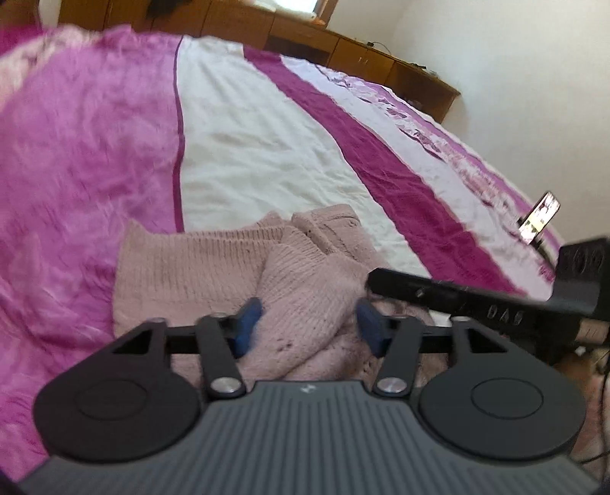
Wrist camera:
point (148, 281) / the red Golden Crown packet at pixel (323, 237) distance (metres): red Golden Crown packet not visible
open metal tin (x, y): not in this picture
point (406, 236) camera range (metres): 0.397
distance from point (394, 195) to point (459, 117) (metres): 2.133
